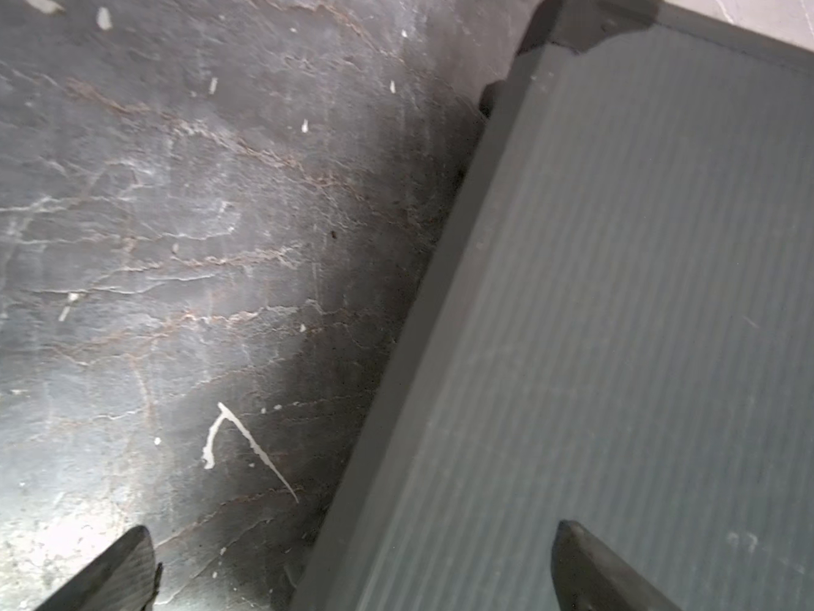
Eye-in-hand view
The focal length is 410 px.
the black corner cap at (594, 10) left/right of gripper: Right
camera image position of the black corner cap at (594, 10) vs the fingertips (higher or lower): Higher
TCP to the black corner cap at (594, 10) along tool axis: 140 millimetres
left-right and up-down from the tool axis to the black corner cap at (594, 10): 98 millimetres to the right, 119 millimetres up
